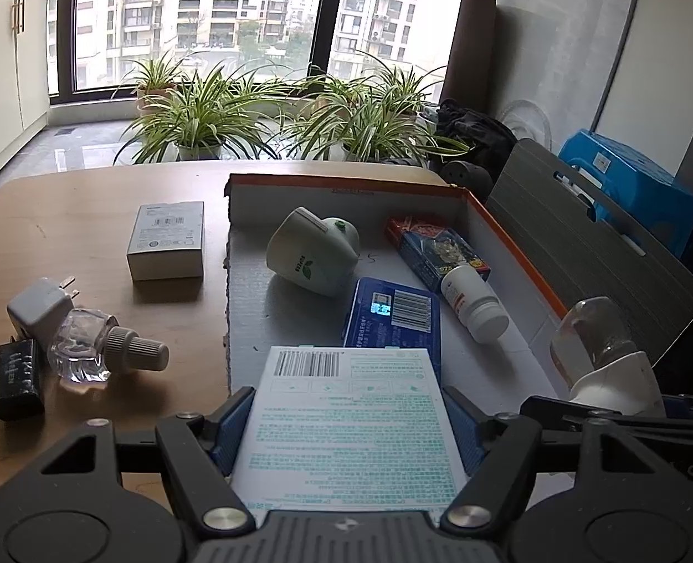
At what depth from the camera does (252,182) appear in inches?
12.41

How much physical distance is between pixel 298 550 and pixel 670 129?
1.17 metres

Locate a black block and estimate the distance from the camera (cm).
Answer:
(16, 377), 16.5 cm

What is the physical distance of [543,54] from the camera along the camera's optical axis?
3.907ft

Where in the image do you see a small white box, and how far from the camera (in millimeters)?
[166,247], 260 millimeters

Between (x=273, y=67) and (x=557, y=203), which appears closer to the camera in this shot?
(x=557, y=203)

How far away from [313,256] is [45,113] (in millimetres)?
1729

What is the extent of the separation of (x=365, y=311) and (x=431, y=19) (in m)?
1.80

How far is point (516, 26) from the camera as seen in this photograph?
1.29 meters

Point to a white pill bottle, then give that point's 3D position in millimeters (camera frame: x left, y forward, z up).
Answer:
(476,302), at (-85, 261, -13)

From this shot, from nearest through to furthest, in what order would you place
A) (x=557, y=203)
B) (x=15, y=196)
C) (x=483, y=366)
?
(x=483, y=366) < (x=15, y=196) < (x=557, y=203)

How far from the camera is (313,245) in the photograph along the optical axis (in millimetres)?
255

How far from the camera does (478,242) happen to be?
33.7 cm

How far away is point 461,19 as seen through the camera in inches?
52.12

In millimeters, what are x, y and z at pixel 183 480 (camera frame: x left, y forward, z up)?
(33, 71, -39)

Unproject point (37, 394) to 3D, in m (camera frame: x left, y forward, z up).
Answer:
(0.163, 0.167, -0.057)

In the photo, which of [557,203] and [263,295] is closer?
[263,295]

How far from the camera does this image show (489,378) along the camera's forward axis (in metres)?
0.25

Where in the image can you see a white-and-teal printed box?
(349,438)

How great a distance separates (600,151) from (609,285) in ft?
0.86

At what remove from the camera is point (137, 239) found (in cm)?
26.3

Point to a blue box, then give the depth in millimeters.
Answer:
(396, 316), 231 millimeters

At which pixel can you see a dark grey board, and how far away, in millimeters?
(590, 255), 651 millimeters
